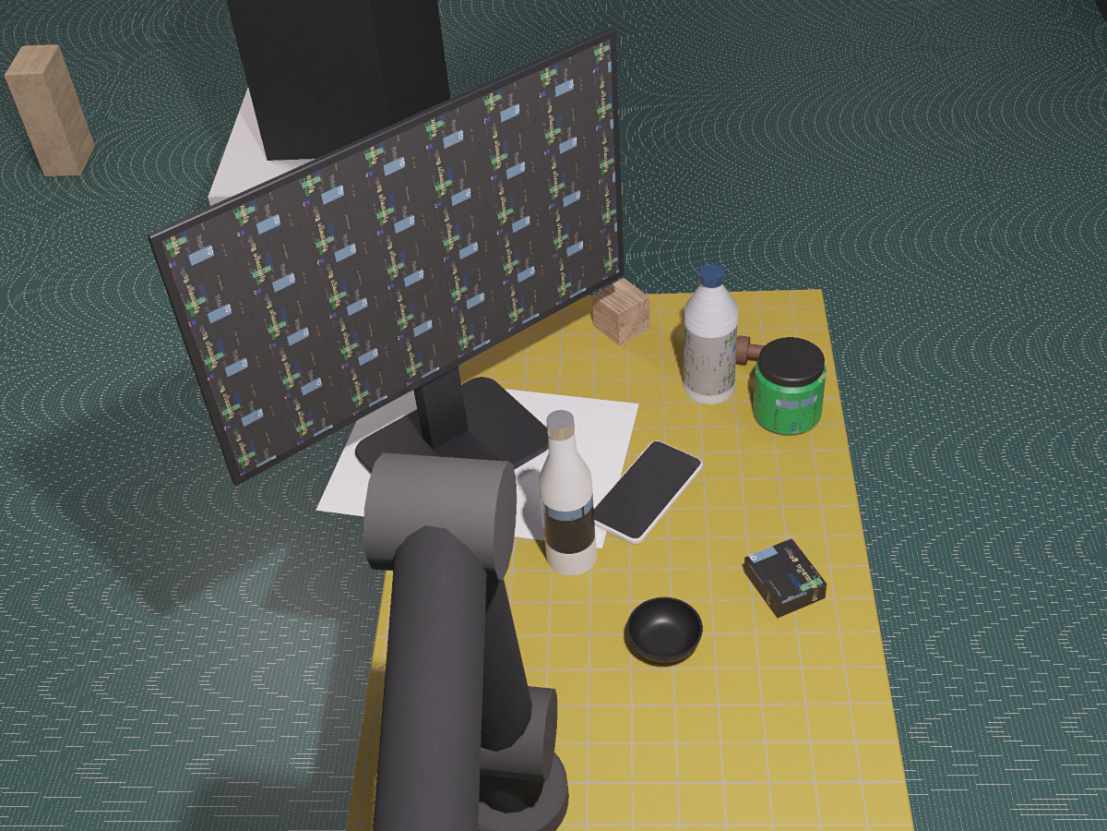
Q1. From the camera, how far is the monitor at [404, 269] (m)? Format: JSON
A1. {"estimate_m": 1.51}

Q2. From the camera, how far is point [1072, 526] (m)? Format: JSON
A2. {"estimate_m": 2.40}

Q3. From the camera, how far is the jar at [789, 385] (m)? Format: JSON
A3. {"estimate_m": 1.65}

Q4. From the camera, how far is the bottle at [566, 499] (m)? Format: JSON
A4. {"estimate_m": 1.48}

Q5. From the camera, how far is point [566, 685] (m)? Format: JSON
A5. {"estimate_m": 1.47}

